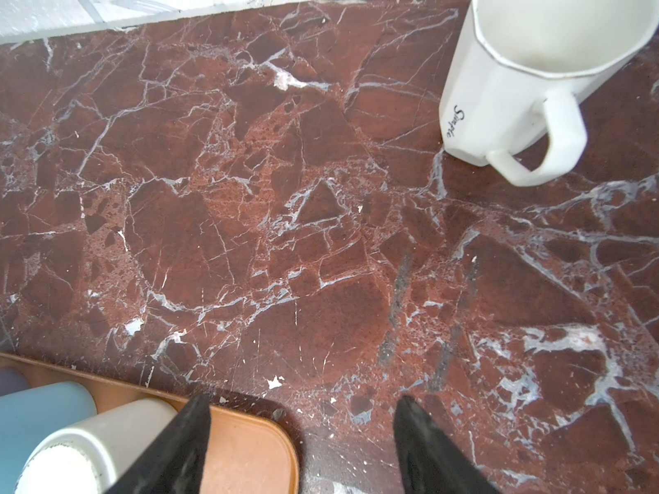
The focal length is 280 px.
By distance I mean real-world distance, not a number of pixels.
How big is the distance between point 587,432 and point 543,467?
3.7 cm

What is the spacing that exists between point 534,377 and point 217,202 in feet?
1.004

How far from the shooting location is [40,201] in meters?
0.310

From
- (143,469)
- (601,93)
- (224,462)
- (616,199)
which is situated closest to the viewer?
(143,469)

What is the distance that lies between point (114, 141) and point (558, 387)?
0.492 m

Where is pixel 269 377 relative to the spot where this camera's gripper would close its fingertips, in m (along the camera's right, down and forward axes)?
(-0.041, 0.056, 0.146)

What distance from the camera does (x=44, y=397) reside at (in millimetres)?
216

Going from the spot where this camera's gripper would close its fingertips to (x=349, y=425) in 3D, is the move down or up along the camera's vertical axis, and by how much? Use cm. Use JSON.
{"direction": "down", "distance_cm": 8.3}

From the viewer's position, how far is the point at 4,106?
355mm

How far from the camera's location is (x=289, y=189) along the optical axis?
0.277m

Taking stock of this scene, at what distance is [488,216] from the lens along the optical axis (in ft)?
0.829

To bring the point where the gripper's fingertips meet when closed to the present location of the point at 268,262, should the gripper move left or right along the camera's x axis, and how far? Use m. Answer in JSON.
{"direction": "left", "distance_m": 0.048}

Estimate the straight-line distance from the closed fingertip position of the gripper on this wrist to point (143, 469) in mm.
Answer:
46

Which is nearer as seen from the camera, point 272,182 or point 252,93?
point 272,182

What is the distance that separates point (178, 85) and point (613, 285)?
457mm

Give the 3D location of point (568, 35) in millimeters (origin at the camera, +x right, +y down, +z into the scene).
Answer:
(154, -130, 203)

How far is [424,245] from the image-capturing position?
0.252m

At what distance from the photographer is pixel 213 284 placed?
0.264 metres

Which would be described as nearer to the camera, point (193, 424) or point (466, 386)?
point (193, 424)

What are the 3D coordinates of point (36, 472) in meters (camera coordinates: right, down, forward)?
(-0.191, 0.138, 0.158)

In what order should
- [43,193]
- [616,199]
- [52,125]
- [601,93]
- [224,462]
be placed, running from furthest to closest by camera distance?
[52,125]
[43,193]
[601,93]
[616,199]
[224,462]

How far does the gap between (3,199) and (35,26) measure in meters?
0.294

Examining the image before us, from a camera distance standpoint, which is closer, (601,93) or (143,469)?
(143,469)

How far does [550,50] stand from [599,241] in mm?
138

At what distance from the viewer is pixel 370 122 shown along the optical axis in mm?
283

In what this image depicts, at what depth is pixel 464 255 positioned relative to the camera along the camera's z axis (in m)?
0.247

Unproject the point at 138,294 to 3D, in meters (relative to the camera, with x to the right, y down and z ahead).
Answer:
(-0.201, 0.046, 0.269)
